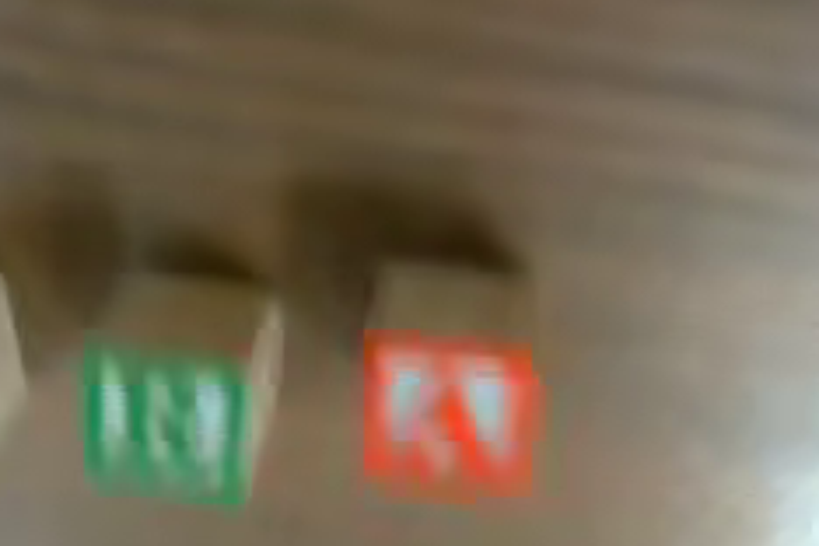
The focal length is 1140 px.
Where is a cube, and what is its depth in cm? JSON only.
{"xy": [183, 355], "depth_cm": 20.4}
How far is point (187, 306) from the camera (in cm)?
21.7
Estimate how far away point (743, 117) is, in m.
0.20
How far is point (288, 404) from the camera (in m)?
0.24
